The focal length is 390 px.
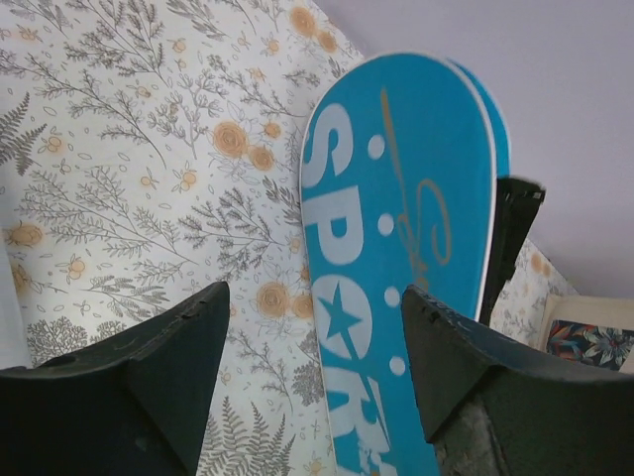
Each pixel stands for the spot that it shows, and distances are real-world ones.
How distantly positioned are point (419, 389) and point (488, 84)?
1.688ft

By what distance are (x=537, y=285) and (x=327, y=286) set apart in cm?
53.0

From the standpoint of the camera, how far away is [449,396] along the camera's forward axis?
3.74 inches

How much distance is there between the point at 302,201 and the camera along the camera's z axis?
1.454 feet

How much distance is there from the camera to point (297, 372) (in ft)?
1.434

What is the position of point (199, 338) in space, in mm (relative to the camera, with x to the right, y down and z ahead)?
(-34, 28, 112)

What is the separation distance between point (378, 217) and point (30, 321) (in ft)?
0.997

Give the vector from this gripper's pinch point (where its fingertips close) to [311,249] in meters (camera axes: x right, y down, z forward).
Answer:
(-0.006, -0.011, 0.288)

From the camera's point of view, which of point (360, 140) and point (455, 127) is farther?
point (360, 140)

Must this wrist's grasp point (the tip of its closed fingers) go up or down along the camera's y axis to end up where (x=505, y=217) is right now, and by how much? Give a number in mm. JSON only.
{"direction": "up", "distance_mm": 37}

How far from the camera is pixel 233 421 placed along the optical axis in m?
0.391

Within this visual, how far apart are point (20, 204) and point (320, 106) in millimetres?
283

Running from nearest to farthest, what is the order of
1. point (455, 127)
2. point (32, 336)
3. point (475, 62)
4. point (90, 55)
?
point (455, 127) < point (32, 336) < point (90, 55) < point (475, 62)

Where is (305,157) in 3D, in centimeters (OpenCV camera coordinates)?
(-1.4, -9.4, 43.1)

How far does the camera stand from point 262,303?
0.422 meters

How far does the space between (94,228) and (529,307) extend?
72.1 centimetres

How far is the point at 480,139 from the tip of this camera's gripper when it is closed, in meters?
0.187

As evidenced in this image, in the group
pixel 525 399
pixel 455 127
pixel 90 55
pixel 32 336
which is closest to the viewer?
pixel 525 399

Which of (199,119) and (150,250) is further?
(199,119)

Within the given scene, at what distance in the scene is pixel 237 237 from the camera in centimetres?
41.5

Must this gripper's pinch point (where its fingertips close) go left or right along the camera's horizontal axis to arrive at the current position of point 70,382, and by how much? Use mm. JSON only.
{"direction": "left", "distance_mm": 33}

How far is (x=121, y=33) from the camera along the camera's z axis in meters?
0.371

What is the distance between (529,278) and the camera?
0.734 metres

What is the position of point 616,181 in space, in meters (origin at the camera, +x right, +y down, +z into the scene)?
(0.446, -0.089, 0.571)

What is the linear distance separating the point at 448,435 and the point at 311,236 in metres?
0.346

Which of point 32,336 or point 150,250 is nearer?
point 32,336

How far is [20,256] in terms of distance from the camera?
12.18 inches
